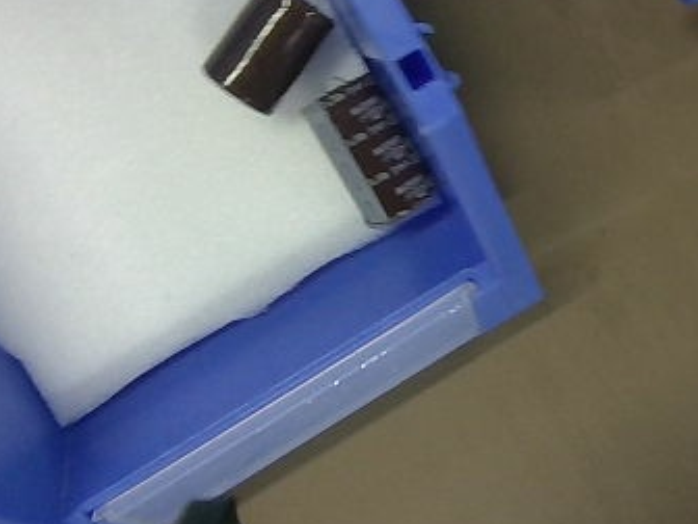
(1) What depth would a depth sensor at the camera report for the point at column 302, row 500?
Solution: 17.1in
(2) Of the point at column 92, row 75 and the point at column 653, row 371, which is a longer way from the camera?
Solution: the point at column 653, row 371
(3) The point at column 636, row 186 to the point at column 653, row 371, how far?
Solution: 3.3in
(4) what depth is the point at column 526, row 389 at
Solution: 16.8in
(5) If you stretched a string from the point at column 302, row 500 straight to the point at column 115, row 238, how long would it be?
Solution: 5.6in
